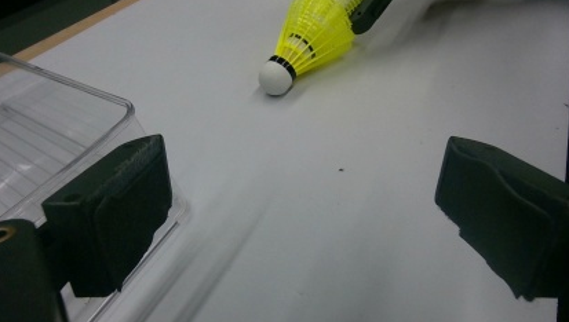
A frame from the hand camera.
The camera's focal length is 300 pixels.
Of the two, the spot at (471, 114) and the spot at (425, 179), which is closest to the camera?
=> the spot at (425, 179)
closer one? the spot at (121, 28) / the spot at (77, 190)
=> the spot at (77, 190)
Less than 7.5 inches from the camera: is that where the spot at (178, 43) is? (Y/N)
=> N
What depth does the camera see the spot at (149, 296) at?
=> approx. 5.9 inches
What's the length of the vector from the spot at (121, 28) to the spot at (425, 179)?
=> approx. 15.5 inches
